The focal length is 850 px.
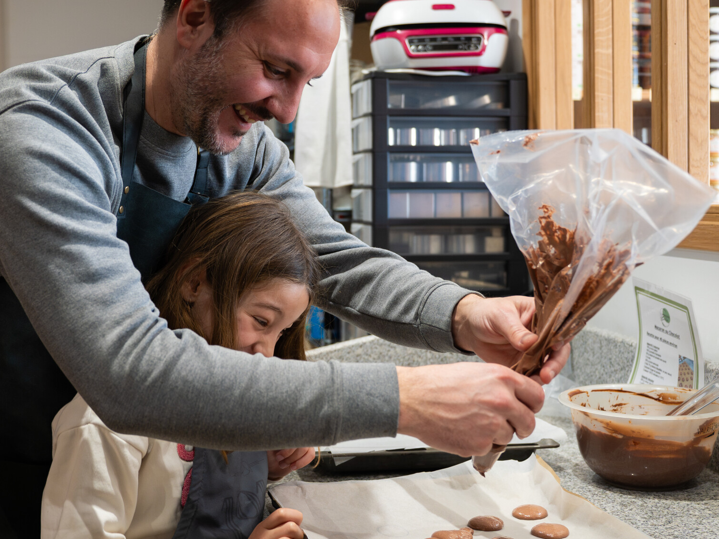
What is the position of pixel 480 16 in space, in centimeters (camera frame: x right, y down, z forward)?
(30, -64, 215)

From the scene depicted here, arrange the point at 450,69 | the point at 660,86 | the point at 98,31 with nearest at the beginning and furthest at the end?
the point at 660,86, the point at 450,69, the point at 98,31

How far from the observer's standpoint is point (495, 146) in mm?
942

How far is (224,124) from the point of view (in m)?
1.05

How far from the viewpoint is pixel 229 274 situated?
1.06 metres

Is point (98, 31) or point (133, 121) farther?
point (98, 31)

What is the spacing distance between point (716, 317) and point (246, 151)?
0.81 metres

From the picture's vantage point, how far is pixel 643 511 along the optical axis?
1.10 m

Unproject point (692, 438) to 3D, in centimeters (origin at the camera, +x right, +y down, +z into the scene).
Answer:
(43, 22, 114)

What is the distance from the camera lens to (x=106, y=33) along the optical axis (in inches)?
130

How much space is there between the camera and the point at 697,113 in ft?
5.28

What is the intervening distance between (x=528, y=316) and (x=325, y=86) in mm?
1555

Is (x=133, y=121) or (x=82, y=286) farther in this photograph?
(x=133, y=121)

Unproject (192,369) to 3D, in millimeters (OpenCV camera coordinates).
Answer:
(-154, 92, 776)

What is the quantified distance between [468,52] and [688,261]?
88 cm

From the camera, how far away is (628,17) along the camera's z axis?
1.92 metres

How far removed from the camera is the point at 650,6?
198 centimetres

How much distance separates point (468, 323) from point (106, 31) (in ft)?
8.79

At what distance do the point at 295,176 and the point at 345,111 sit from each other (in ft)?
3.91

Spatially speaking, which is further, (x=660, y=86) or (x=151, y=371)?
(x=660, y=86)

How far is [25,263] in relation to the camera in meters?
0.80

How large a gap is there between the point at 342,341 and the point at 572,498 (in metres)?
1.51

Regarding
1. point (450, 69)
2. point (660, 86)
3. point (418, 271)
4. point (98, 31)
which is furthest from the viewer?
point (98, 31)
